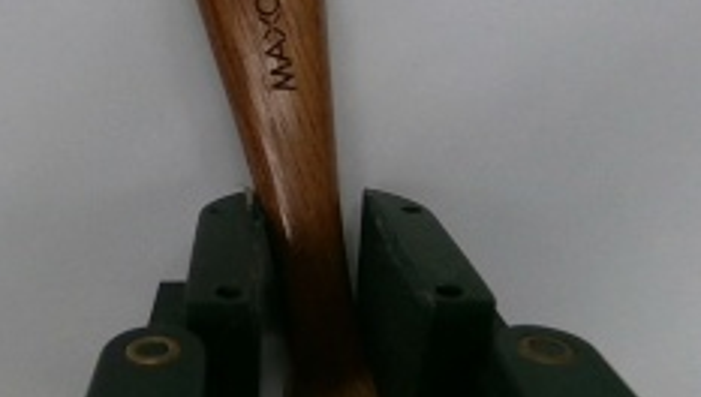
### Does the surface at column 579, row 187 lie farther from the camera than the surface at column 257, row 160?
yes

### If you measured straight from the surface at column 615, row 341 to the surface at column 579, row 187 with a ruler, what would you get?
around 27 millimetres

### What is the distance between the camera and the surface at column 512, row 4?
around 118 millimetres

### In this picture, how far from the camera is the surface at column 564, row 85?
around 119 millimetres

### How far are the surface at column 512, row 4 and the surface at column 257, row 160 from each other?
around 57 millimetres

